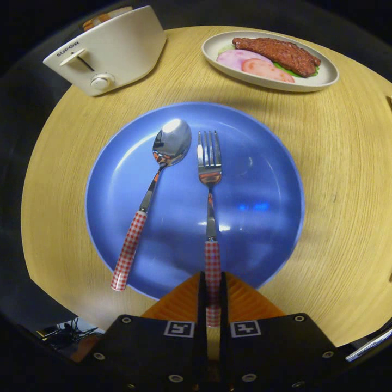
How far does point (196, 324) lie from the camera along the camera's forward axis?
0.212 feet

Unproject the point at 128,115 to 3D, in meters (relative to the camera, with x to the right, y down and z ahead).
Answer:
(-0.091, -0.122, 0.203)

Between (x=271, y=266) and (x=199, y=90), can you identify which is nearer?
(x=271, y=266)

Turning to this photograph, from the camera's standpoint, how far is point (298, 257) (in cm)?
15.4

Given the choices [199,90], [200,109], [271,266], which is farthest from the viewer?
[199,90]

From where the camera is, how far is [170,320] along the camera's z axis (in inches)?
2.80

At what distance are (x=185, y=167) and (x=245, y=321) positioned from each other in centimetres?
15.6

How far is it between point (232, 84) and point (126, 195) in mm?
202

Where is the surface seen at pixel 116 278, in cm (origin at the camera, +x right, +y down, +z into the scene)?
(-7.6, 8.5, 13.7)

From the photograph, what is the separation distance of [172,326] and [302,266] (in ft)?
0.51

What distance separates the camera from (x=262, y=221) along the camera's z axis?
0.510 ft

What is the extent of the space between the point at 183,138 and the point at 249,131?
6.4cm

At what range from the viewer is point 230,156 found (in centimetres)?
16.7

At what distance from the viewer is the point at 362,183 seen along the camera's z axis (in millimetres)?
144

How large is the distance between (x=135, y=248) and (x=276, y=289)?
15.5cm

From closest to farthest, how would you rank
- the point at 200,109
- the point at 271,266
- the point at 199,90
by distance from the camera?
the point at 271,266 → the point at 200,109 → the point at 199,90

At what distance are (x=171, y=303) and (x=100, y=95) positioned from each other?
334 millimetres

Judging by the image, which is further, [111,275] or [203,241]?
[111,275]

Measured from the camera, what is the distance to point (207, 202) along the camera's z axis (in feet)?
0.55

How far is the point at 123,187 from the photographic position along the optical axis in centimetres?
18.4

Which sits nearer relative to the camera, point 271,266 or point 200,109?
point 271,266

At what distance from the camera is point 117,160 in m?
0.18

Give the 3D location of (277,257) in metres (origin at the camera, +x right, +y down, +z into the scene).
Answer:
(0.070, 0.062, 0.137)
